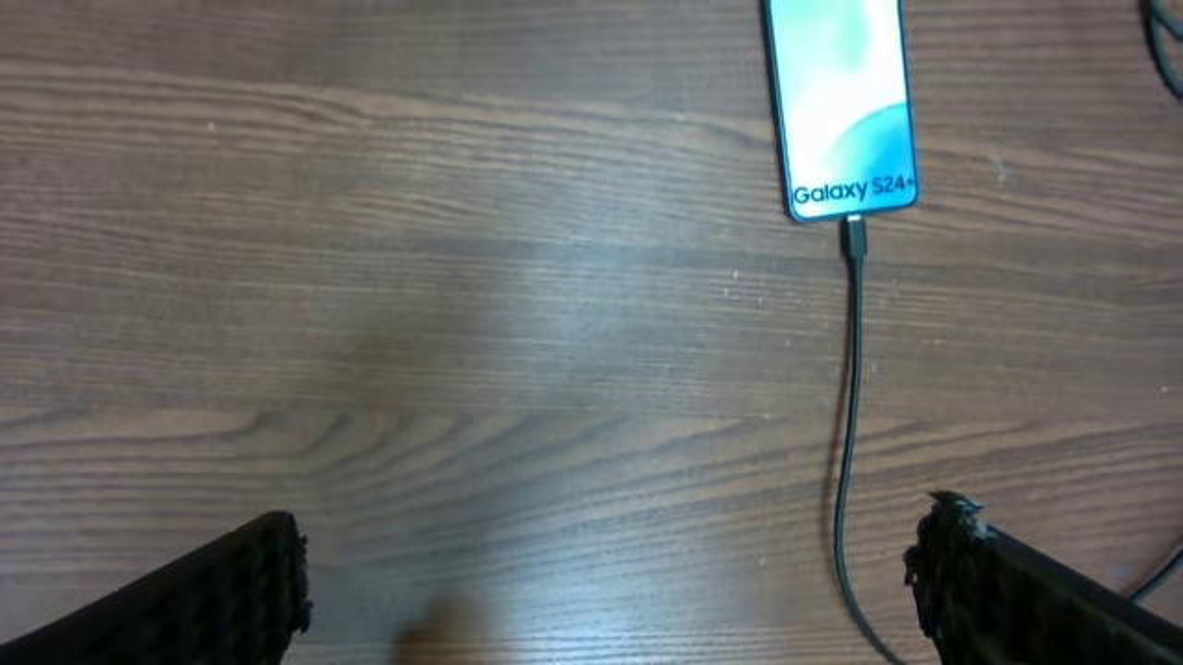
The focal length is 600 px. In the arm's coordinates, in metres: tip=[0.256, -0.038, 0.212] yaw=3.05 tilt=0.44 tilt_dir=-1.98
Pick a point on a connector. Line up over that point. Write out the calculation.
Connector: pixel (851, 233)
Going straight down, the gripper lands at: (528, 379)
Gap right in the picture ≈ 0.174 m
Gap up in the picture ≈ 0.080 m
Picture right, in the arm's axes = (cos(yaw), sin(yaw)) = (cos(3.05), sin(3.05)) = (-0.996, 0.091)
Picture up, in the arm's axes = (-sin(yaw), cos(yaw)) = (-0.091, -0.996)
Move = gap right × picture right + gap up × picture up = 0.174 × (-0.996, 0.091) + 0.080 × (-0.091, -0.996) = (-0.181, -0.064) m
Goal = tip + move = (0.256, -0.038) + (-0.181, -0.064) = (0.075, -0.102) m
Length of the move = √((-0.181)² + (-0.064)²) = 0.192 m
Lined up before the move (within 0.02 m)? 0.192 ≥ 0.02, so no
